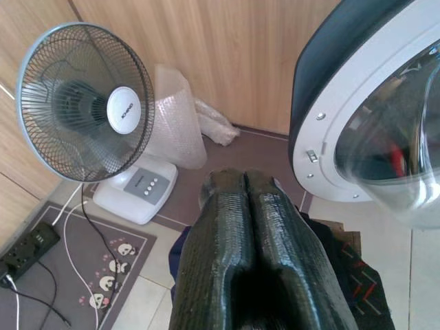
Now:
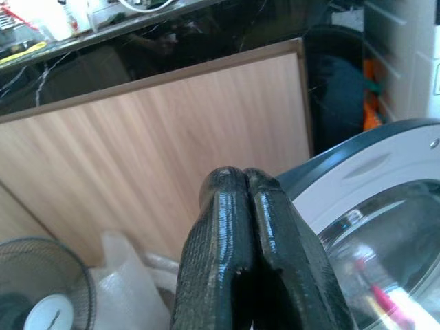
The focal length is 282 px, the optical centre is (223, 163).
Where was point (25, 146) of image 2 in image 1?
out of view
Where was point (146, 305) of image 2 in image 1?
[190, 138]
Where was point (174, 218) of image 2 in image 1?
[234, 61]
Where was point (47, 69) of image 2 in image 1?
out of view
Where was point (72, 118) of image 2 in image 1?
out of view
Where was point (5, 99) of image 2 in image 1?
out of view
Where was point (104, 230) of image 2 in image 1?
[158, 63]
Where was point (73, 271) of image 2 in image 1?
[141, 78]
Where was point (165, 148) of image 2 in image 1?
out of view
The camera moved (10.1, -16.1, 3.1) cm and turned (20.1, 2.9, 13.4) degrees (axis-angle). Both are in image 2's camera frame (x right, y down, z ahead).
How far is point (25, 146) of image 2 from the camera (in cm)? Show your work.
Same point in image 1: out of view, so can't triangulate
Depth ≈ 76.8 cm
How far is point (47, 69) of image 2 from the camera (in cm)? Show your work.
Same point in image 1: out of view, so can't triangulate
Depth ≈ 59.2 cm
